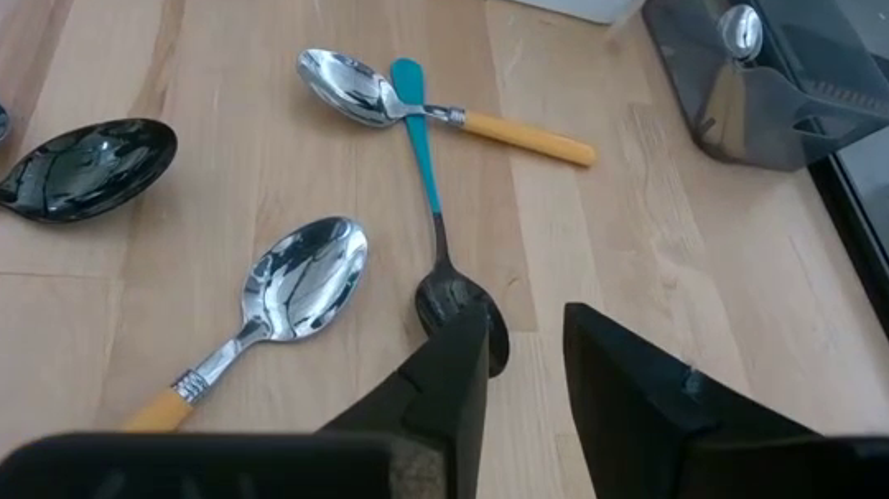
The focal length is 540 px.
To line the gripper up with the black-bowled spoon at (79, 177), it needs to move 164 mm to the left.
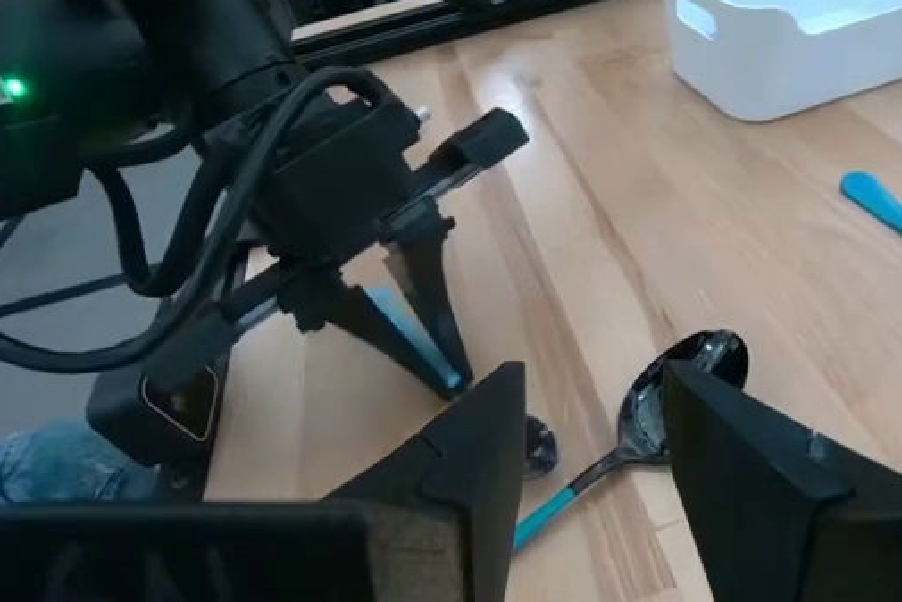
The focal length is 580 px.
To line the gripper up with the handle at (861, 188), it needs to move 175 mm to the right.
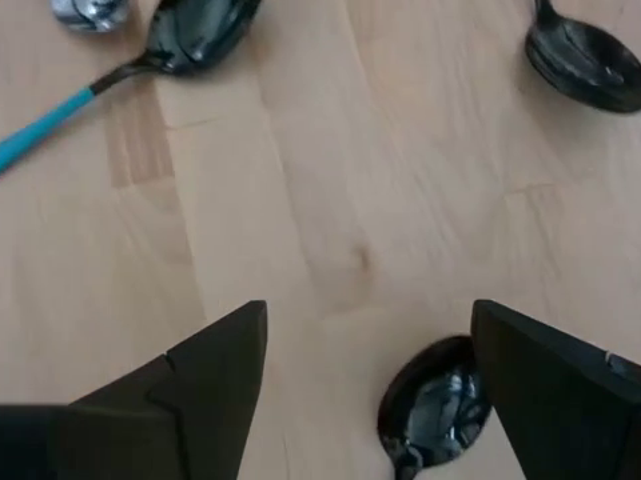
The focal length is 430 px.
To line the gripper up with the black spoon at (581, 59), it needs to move 95 mm to the right.
